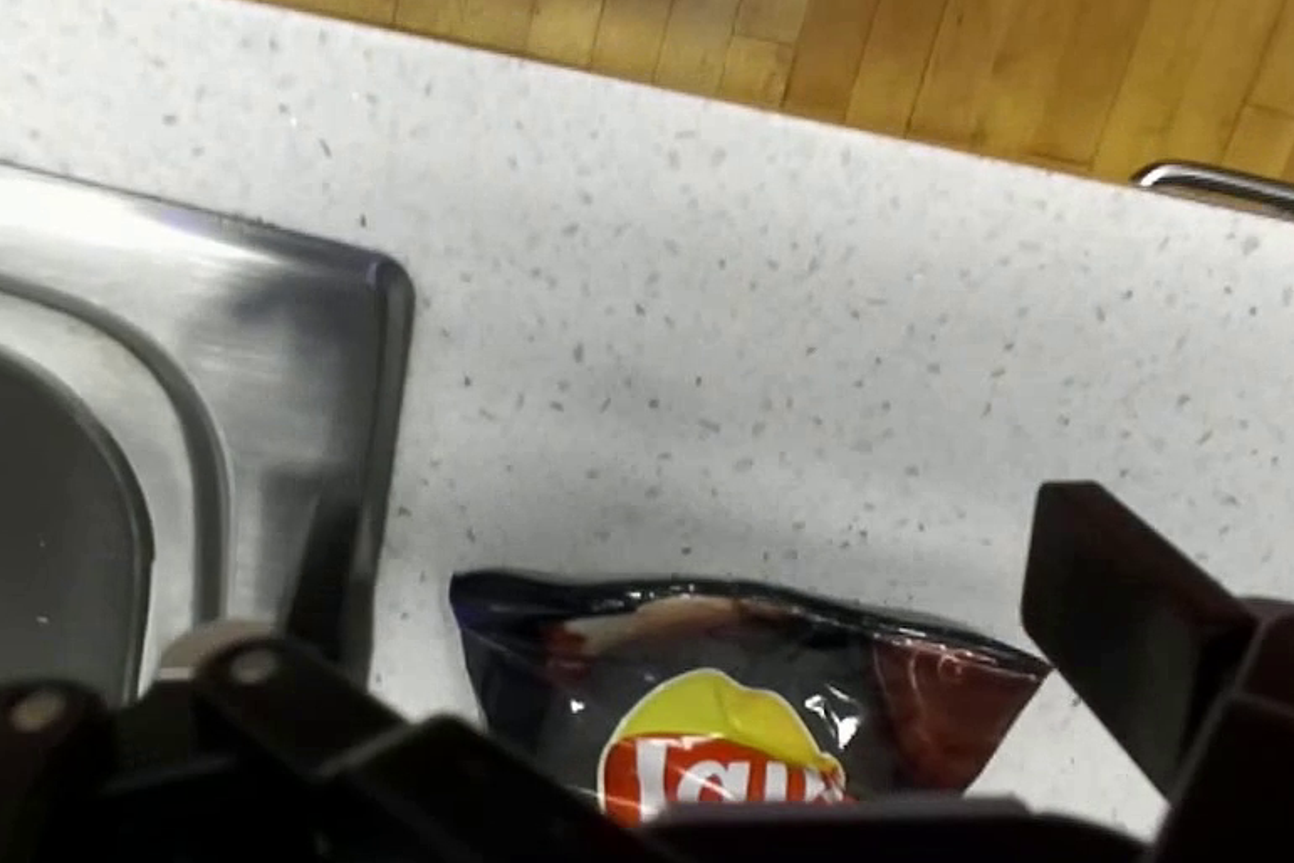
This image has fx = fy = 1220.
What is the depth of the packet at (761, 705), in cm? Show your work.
Actual size: about 11.6 cm
Opposite edges: (478, 695), (1016, 715)
Size in pixels = sqrt((1016 - 478)^2 + (715 - 695)^2) = 538 px
Depth = focal length * actual size / size in pixels = 1220 * 11.6 / 538 = 26.3 cm
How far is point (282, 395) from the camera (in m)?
0.256
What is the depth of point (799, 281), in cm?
25.2
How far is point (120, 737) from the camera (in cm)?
11.3
